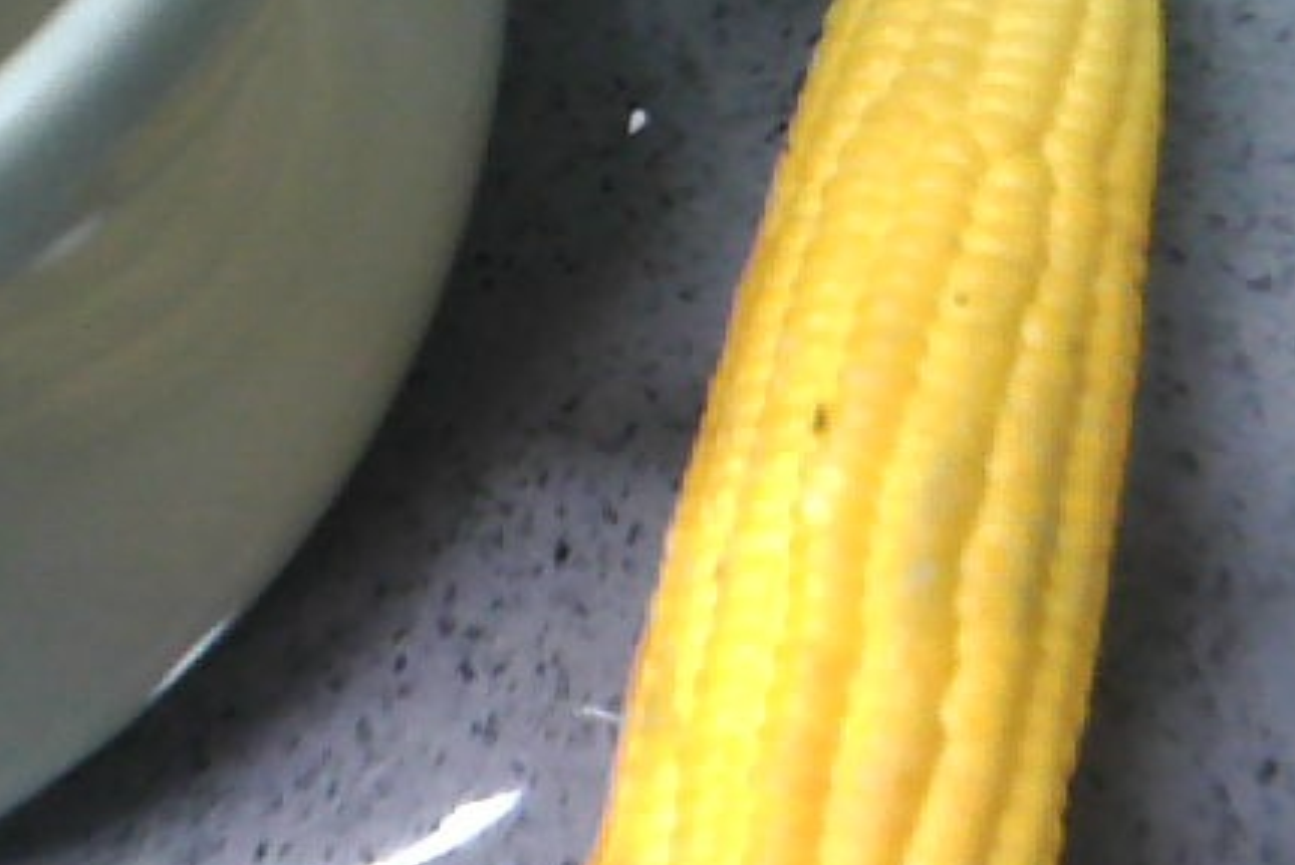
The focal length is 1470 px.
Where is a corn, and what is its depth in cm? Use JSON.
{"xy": [880, 703], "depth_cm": 14.5}
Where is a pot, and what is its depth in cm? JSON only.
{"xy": [10, 399], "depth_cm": 16.1}
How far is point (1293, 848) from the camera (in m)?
0.183
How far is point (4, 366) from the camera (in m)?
0.157
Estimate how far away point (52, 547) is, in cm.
18.0
